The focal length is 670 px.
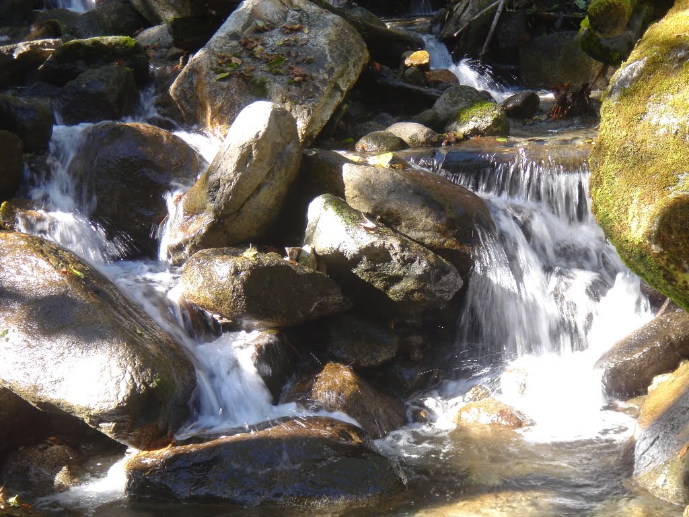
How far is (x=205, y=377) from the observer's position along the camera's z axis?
5258 millimetres

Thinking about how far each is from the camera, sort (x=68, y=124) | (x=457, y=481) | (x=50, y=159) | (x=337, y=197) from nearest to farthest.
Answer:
(x=457, y=481)
(x=337, y=197)
(x=50, y=159)
(x=68, y=124)

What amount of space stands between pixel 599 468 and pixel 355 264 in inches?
102

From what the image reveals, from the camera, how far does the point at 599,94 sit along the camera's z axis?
11.2 meters

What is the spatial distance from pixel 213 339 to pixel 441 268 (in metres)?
2.09

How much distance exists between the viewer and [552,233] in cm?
741

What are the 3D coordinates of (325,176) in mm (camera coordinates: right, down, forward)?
(-188, -830, 6770)

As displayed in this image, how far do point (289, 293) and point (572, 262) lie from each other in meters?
3.31

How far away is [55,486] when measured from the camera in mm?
4387

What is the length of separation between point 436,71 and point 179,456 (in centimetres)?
919

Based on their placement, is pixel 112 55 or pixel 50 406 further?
pixel 112 55

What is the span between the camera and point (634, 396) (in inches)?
210

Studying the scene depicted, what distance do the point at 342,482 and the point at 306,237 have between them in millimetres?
2726

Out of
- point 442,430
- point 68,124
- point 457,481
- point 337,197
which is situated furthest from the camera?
point 68,124

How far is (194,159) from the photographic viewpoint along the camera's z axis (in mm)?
7602

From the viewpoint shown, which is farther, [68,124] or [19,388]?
[68,124]

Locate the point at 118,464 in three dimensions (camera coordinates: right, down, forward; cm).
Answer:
(-155, 141, 458)

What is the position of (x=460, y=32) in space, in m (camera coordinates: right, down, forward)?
(2.26, -4.39, 12.98)

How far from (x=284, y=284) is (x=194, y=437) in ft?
5.05

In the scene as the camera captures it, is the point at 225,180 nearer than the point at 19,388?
No

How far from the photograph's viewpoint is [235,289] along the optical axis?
5.50m

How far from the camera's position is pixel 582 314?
21.4ft

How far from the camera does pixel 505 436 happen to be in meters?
4.96
